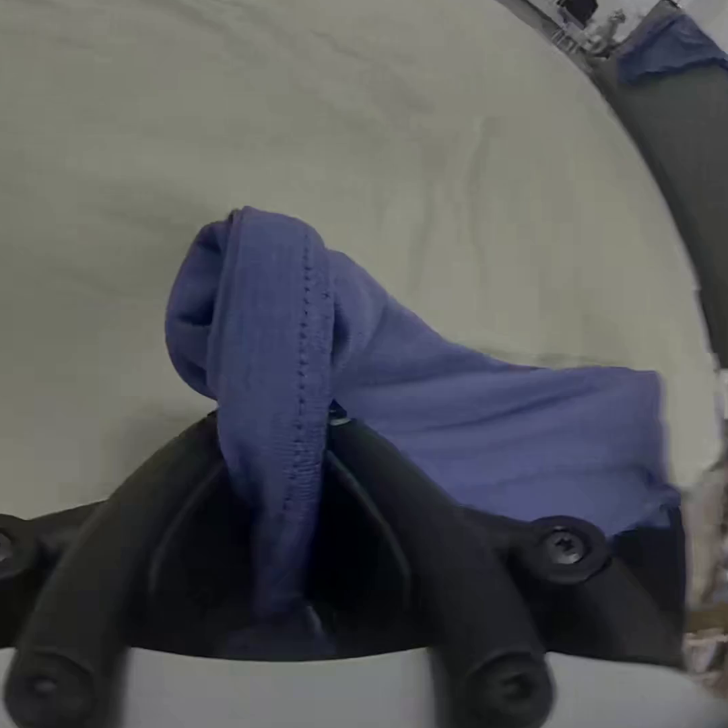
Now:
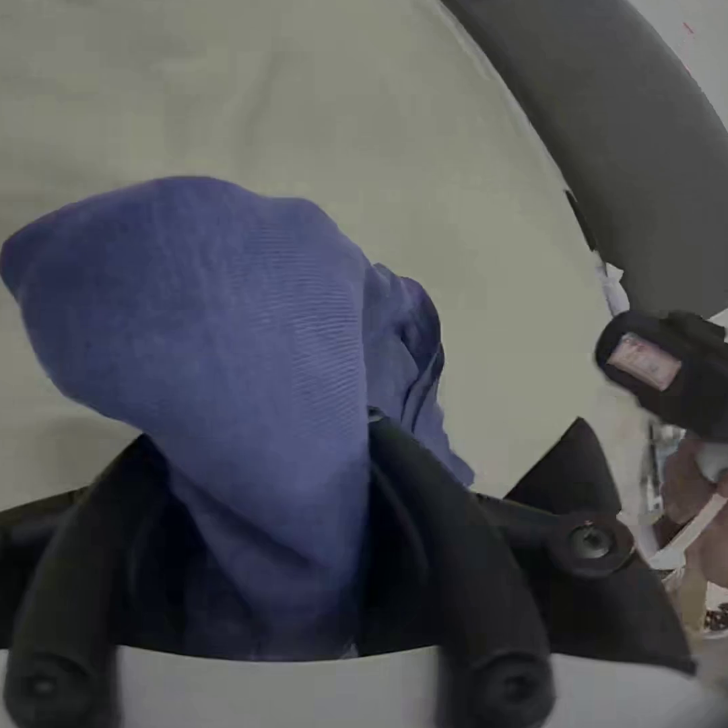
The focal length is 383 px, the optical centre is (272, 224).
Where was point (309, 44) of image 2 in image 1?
[500, 116]
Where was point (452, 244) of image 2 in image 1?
[600, 304]
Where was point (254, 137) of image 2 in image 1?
[467, 180]
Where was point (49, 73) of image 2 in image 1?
[324, 94]
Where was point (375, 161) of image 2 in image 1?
[549, 221]
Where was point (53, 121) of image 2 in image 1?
[332, 129]
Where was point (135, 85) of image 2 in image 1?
[386, 120]
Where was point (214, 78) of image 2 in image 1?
[438, 129]
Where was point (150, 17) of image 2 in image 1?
[388, 71]
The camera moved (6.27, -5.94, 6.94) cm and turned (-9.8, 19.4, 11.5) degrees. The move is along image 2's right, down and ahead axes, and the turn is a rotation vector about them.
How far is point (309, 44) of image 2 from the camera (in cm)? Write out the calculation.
Same point in image 1: (500, 116)
Lens distortion: too large to triangulate
Depth ≈ 41.4 cm
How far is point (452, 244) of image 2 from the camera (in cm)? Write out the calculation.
Same point in image 1: (600, 304)
Lens distortion: too large to triangulate
Depth ≈ 37.0 cm
